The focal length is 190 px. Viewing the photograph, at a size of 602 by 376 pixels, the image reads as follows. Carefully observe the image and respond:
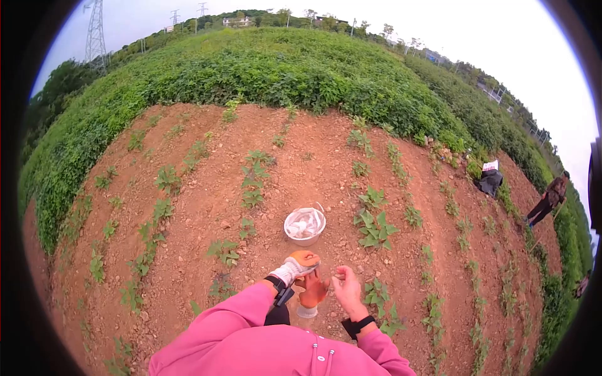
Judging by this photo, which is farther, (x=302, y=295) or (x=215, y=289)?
(x=215, y=289)

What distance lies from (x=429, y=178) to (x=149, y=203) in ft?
10.46

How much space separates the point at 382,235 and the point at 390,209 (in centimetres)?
53.3

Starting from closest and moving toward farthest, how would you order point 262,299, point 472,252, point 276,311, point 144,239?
1. point 262,299
2. point 276,311
3. point 144,239
4. point 472,252

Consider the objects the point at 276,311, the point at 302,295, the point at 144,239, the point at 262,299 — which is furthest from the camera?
the point at 144,239

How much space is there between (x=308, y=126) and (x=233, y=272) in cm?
203.6

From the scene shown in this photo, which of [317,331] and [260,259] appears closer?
[317,331]

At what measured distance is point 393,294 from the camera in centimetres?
121.8

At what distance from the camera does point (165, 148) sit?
176.3 centimetres

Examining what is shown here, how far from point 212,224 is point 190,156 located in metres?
0.76

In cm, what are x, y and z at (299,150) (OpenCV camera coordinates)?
(-12.8, -39.1, 207.7)

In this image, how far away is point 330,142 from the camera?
230.2 centimetres

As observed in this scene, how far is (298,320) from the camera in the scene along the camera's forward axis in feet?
3.37

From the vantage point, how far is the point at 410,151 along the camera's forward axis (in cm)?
274.9

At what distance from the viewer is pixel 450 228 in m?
1.76

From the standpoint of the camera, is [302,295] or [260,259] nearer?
[302,295]

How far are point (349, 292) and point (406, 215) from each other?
1.36 metres

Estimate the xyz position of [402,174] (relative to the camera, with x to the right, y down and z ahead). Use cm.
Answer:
(103.8, -12.8, 200.0)

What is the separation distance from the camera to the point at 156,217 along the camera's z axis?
3.889ft

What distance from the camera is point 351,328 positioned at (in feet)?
1.28

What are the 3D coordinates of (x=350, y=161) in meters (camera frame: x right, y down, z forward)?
(0.423, -0.271, 2.050)

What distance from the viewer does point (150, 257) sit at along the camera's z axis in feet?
3.14

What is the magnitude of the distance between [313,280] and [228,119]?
2.21 metres
